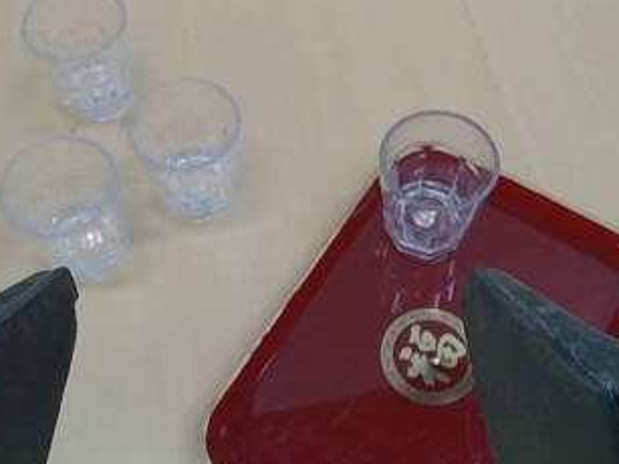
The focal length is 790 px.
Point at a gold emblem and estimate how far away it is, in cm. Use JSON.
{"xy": [422, 350], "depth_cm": 43.5}
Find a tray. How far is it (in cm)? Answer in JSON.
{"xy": [345, 430], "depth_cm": 41.2}
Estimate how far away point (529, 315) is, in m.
0.117
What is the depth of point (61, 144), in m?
0.476
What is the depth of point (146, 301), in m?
0.455
